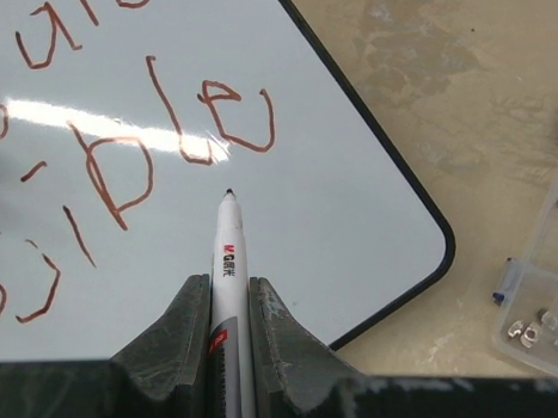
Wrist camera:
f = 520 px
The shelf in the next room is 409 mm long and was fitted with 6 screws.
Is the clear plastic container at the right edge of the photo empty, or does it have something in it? It has some small shiny pieces in it.
What is the depth value of the spot at (x=486, y=251)? Tell me briefly. The spot at (x=486, y=251) sits 34.8 centimetres from the camera.
Give me the range from the camera to the spot at (x=261, y=68). Use a full sentence. The spot at (x=261, y=68) appears at a camera distance of 29.0 centimetres.
What's the distance to the spot at (x=325, y=271) from the camera position? Use a full sentence. From where the picture was taken, the spot at (x=325, y=271) is about 30.6 centimetres away.
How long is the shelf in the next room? The shelf in the next room is 409 mm long.
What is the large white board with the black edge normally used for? It is normally used for writing or drawing things that can be wiped off later.
Pick the nearer of the spot at (x=537, y=210) and the white marker located at (x=227, y=265). Use a full sentence. Out of the spot at (x=537, y=210) and the white marker located at (x=227, y=265), closest to the camera is the white marker located at (x=227, y=265).
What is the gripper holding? The gripper is holding a white marker pen.
